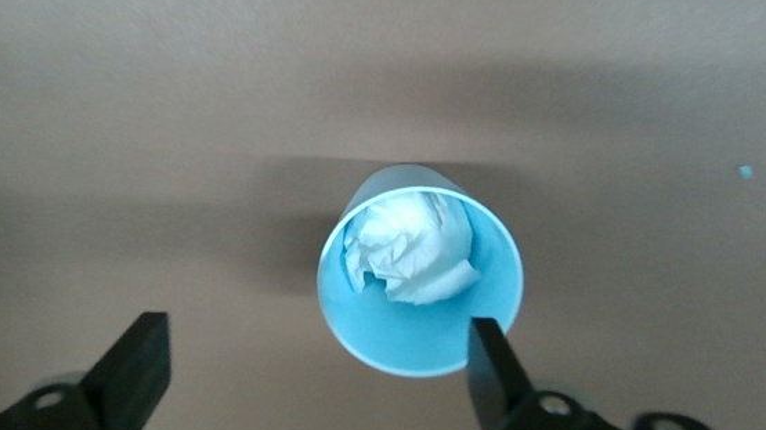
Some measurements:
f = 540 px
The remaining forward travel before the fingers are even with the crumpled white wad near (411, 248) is 8.1 cm.
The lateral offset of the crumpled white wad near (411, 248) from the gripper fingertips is 3.7 cm to the right.
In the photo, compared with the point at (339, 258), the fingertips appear lower.
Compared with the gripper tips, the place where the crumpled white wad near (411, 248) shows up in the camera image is higher.
